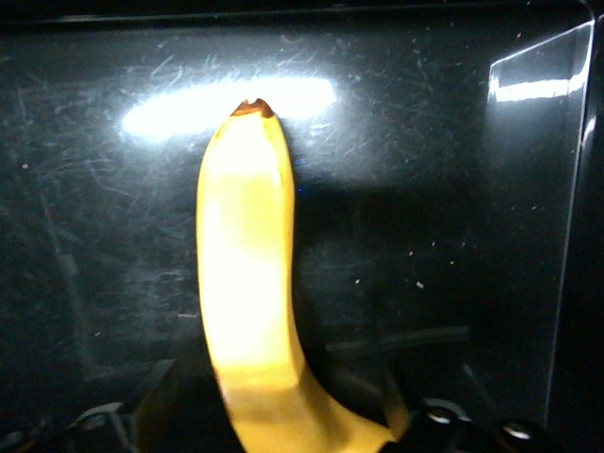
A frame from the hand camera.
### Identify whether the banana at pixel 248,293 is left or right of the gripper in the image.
left

